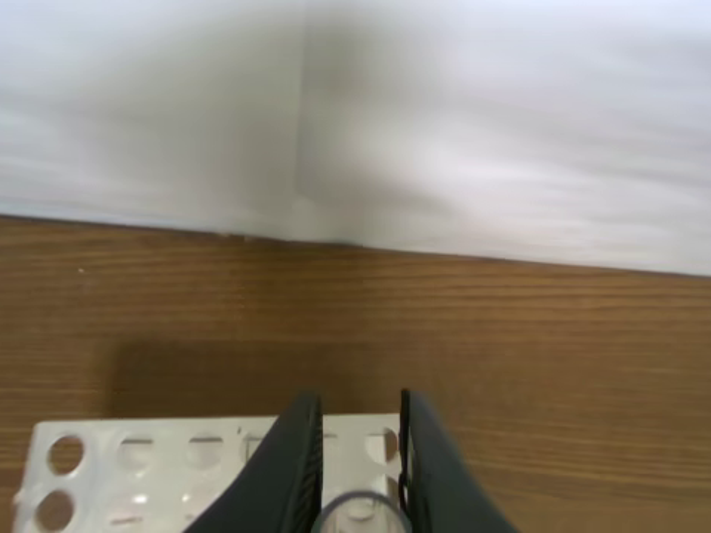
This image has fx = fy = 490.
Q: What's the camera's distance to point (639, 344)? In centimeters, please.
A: 37 centimeters.
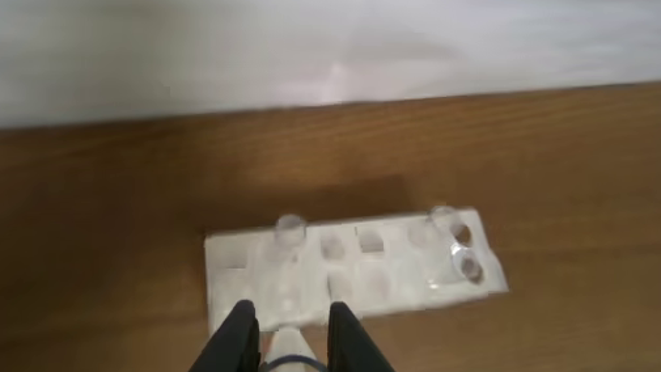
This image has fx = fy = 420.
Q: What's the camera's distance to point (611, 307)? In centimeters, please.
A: 38 centimeters.
